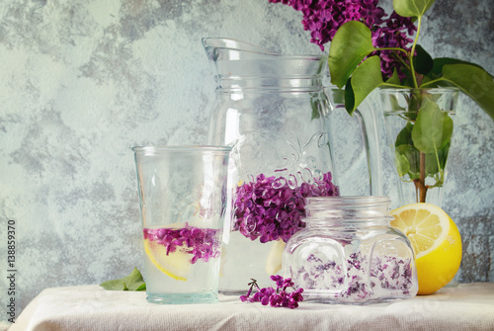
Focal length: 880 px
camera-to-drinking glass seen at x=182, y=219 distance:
68.5 cm.
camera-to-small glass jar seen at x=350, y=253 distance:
67.3 cm.
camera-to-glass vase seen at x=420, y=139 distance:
75.7 cm.
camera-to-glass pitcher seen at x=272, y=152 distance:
71.9 cm.
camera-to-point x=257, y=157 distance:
71.9 cm.
